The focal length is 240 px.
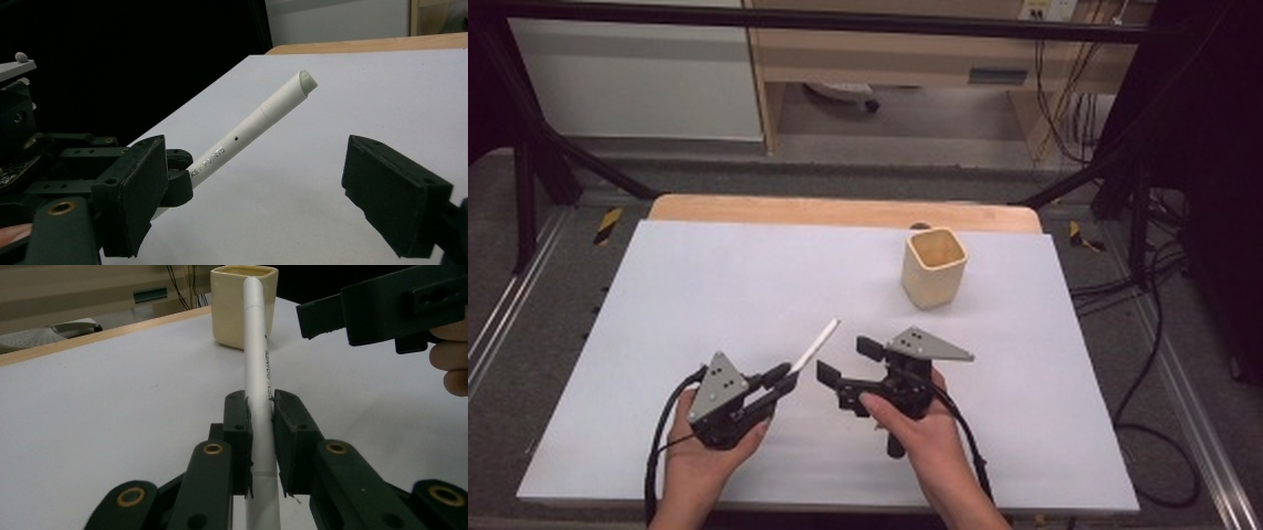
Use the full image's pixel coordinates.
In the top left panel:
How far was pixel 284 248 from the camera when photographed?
0.198m

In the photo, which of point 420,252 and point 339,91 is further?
point 339,91

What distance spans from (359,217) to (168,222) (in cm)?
19.5

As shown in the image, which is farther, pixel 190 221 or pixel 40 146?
pixel 190 221

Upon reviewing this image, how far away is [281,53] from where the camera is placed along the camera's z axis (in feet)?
1.954

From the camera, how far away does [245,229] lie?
0.744 feet

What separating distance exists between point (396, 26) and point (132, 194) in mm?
1570

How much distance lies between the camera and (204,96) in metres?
0.520

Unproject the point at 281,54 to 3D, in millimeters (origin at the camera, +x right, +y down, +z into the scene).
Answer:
(119, -190, 589)

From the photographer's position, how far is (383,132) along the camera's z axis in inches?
9.93

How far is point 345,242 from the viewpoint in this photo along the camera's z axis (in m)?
0.184

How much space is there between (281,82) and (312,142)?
18.4 cm

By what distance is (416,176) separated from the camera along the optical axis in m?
0.064

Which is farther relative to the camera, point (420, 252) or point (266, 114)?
point (266, 114)

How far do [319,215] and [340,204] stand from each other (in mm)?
21

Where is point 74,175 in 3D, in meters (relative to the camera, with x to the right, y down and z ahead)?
(-0.110, 0.030, 0.164)

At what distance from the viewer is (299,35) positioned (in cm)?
165.4
